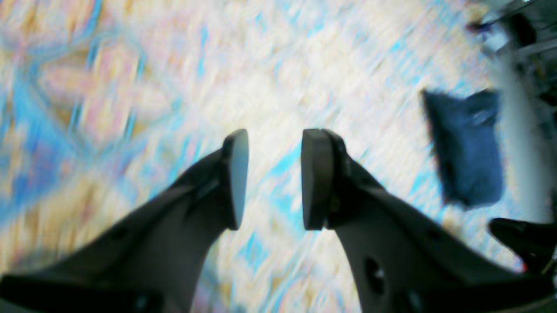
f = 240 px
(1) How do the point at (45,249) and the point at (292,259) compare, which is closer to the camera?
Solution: The closer one is the point at (45,249).
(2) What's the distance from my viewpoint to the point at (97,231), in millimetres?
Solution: Roughly 153 millimeters.
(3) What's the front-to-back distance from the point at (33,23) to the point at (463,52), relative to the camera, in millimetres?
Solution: I'd say 473 millimeters.
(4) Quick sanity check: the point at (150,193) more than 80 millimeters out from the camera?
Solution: Yes
